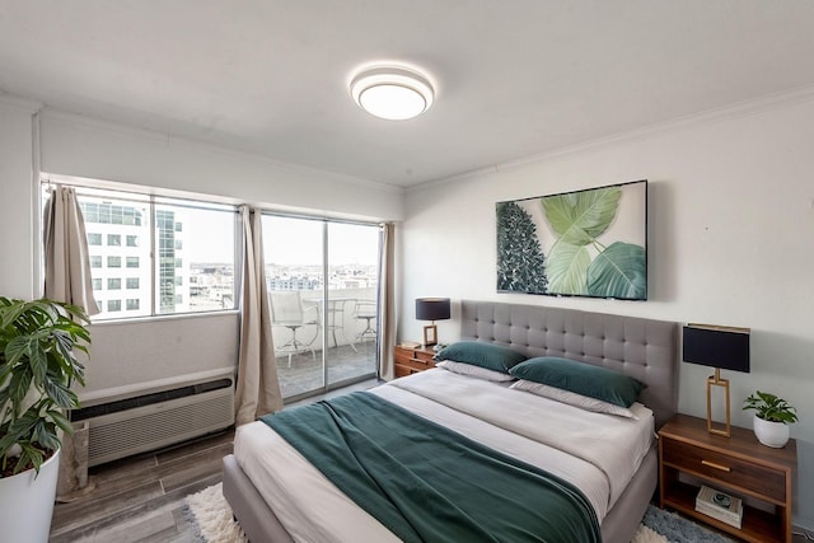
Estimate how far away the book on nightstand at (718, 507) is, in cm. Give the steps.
Edge pixels: (696, 497), (742, 515)
Actual size ≈ 29.7 cm
Size in the image = √((742 - 696)² + (515 - 497)²) = 49 px
Focal length ≈ 340 px
Depth = focal length · actual size / size in the image = 340 · 29.7 / 49 = 206.1 cm
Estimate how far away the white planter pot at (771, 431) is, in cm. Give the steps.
Edge pixels: (753, 427), (790, 437)
Actual size ≈ 21.7 cm
Size in the image = √((790 - 753)² + (437 - 427)²) = 38 px
Depth = focal length · actual size / size in the image = 340 · 21.7 / 38 = 194.2 cm
